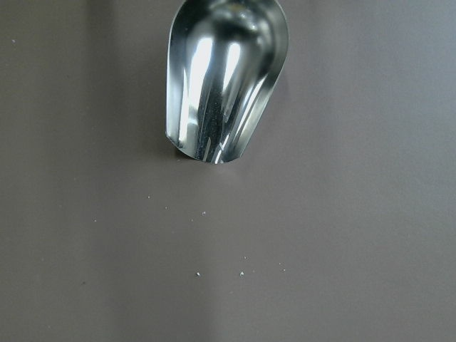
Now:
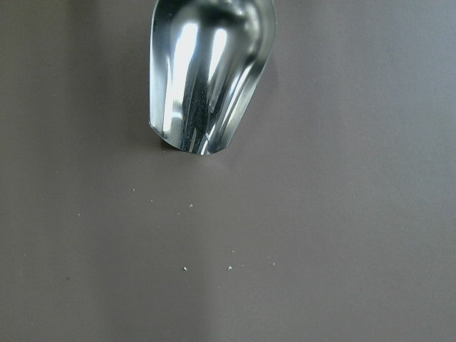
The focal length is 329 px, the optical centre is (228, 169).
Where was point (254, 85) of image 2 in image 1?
[267, 96]
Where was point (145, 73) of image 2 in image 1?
[161, 84]
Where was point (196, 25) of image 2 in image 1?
[211, 39]
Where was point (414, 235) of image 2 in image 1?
[421, 242]
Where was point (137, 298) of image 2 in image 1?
[151, 302]
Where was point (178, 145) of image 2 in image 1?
[192, 154]
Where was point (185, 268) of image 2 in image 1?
[198, 273]
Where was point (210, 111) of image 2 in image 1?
[224, 121]
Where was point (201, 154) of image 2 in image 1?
[215, 163]
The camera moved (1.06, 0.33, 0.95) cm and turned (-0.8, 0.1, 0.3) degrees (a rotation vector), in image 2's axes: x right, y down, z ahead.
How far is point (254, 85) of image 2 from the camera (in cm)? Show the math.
In image 1: (267, 96)
Lens distortion: small
Corrected for the turn = (267, 96) rotated by (0.8, -0.1, -0.3) degrees = (266, 91)
Parallax in x = 266 - 254 = 12 px
Pixels from centre = 266 - 228 = 38 px
Depth = (focal length * move right - pixels from centre * move ahead) / parallax = (329 * 1.06 - 38 * 0.95) / 12 = (348.74 - 36.1) / 12 = 312.64 / 12 = 26.1 cm
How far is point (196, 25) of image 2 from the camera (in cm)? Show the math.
In image 1: (211, 39)
Lens distortion: small
Corrected for the turn = (211, 39) rotated by (0.8, -0.1, -0.3) degrees = (210, 34)
Parallax in x = 210 - 196 = 14 px
Pixels from centre = 210 - 228 = -18 px
Depth = (focal length * move right - pixels from centre * move ahead) / parallax = (329 * 1.06 - (-18) * 0.95) / 14 = (348.74 - (-17.1)) / 14 = 365.84 / 14 = 26.1 cm
